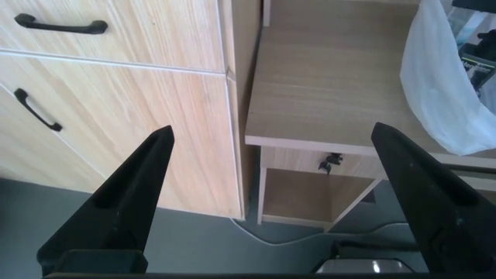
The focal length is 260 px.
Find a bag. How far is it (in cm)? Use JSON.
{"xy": [442, 78], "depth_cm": 38.5}
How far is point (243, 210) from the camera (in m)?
0.932
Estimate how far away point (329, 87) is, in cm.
51.7
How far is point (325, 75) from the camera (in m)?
0.537
